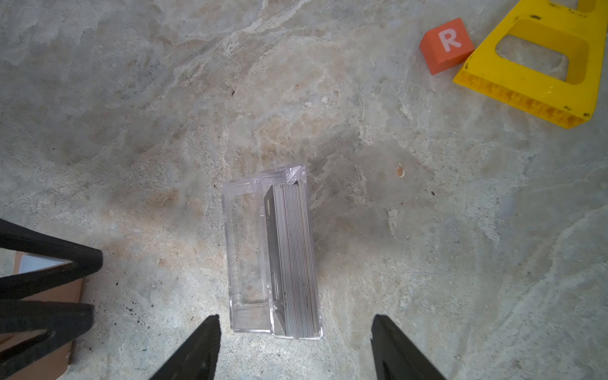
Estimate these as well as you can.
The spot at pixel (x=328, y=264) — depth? 197 mm
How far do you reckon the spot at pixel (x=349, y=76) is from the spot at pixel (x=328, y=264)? 170 mm
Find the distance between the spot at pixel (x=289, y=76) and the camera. 226 mm
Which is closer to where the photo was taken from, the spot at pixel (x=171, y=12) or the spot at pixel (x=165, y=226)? The spot at pixel (x=165, y=226)
